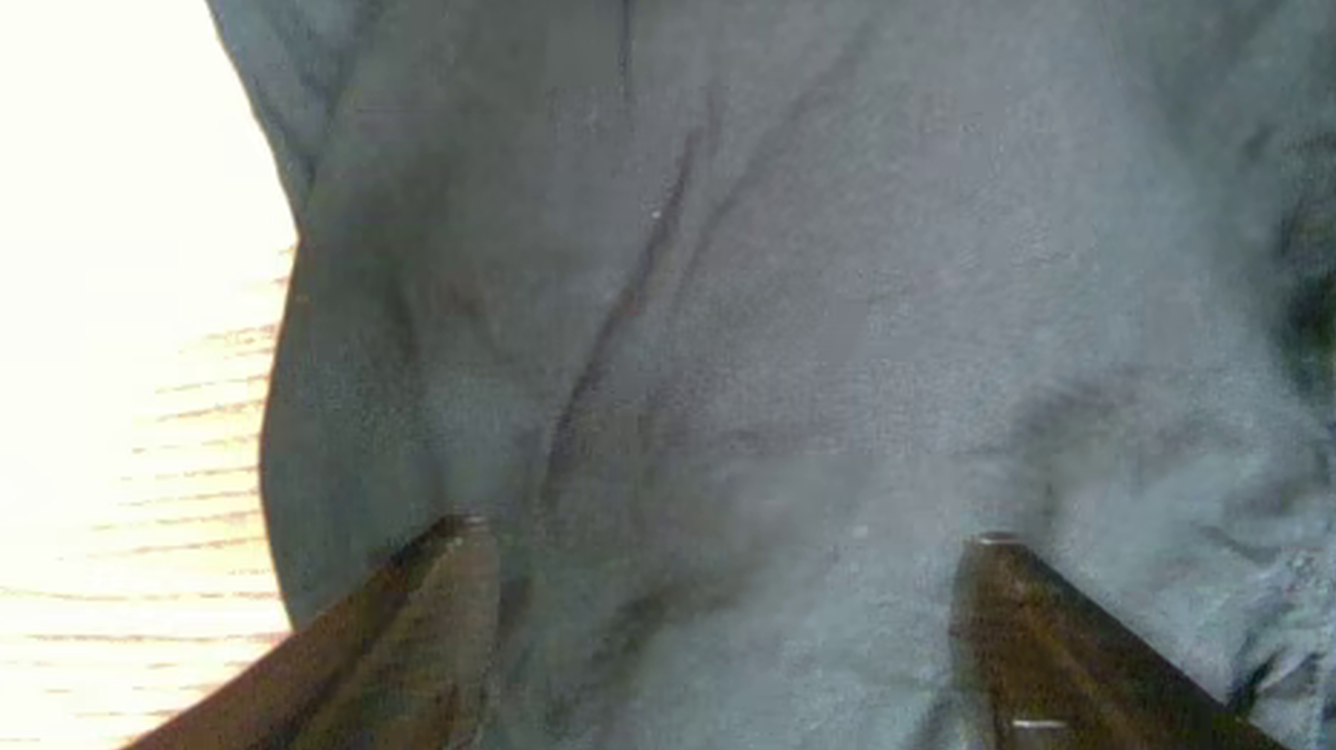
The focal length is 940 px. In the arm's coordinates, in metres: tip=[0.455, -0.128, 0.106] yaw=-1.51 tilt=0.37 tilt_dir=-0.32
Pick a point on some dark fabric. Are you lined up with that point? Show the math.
Dark fabric: at (949, 159)
Where the gripper would land: (662, 356)
Gap right in the image ≈ 0.058 m
Gap up in the image ≈ 0.040 m
Image right, in the arm's axes = (cos(yaw), sin(yaw)) = (cos(-1.51), sin(-1.51)) = (0.061, -0.998)
Image up, in the arm's axes = (-sin(yaw), cos(yaw)) = (0.998, 0.061)
Move = gap right × image right + gap up × image up = 0.058 × (0.061, -0.998) + 0.040 × (0.998, 0.061) = (0.043, -0.055) m
Goal = tip + move = (0.455, -0.128) + (0.043, -0.055) = (0.498, -0.183) m
Distance to move = √(0.043² + (-0.055)²) = 0.070 m
Lined up (within 0.02 m)? 0.070 ≥ 0.02, so no
